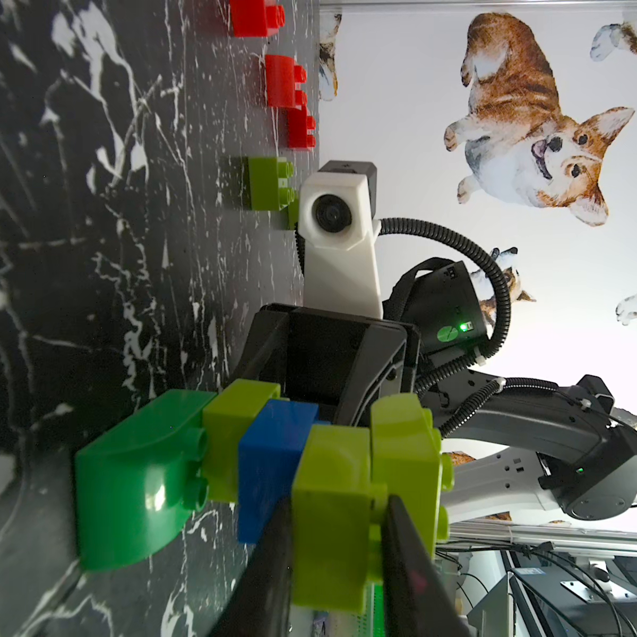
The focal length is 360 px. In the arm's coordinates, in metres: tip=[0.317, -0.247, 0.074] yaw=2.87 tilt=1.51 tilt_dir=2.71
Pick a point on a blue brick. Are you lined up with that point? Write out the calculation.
Blue brick: at (272, 443)
Spot straight below the gripper: (162, 503)
Offset right in the picture ~ 0.015 m
Offset up in the picture ~ 0.005 m
Picture right, in the arm's axes = (cos(yaw), sin(yaw)) = (cos(2.87), sin(2.87)) = (-0.963, 0.268)
Picture up, in the arm's axes = (-sin(yaw), cos(yaw)) = (-0.268, -0.963)
Move = offset right * picture right + offset up * picture up = 0.015 * (-0.963, 0.268) + 0.005 * (-0.268, -0.963) = (-0.016, -0.001) m
Target = tip + move = (0.317, -0.247) + (-0.016, -0.001) = (0.301, -0.248) m
Length of the move = sqrt((-0.016)**2 + (-0.001)**2) = 0.016 m
Lined up (within 0.02 m)? 0.016 < 0.02, so yes
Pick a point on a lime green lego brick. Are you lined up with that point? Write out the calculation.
Lime green lego brick: at (230, 414)
Spot straight below the gripper: (162, 503)
Offset right in the picture ~ 0.026 m
Offset up in the picture ~ 0.002 m
Picture right, in the arm's axes = (cos(yaw), sin(yaw)) = (cos(2.87), sin(2.87)) = (-0.963, 0.268)
Picture up, in the arm's axes = (-sin(yaw), cos(yaw)) = (-0.268, -0.963)
Move = offset right * picture right + offset up * picture up = 0.026 * (-0.963, 0.268) + 0.002 * (-0.268, -0.963) = (-0.026, 0.005) m
Target = tip + move = (0.317, -0.247) + (-0.026, 0.005) = (0.291, -0.242) m
Length of the move = sqrt((-0.026)**2 + 0.005**2) = 0.026 m
Lined up (within 0.02 m)? 0.026 >= 0.02, so no
